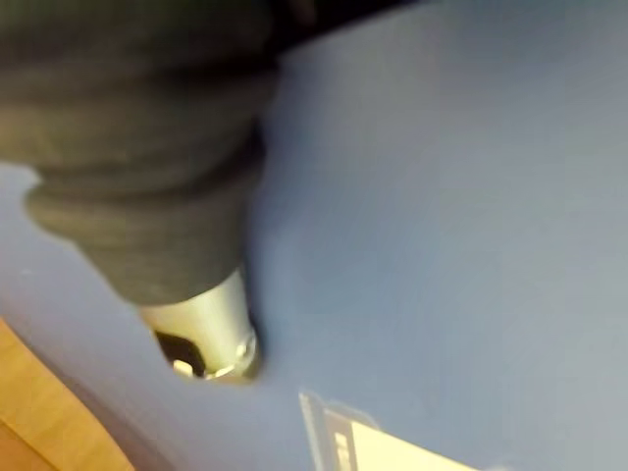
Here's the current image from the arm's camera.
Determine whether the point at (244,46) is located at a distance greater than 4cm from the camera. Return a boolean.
True
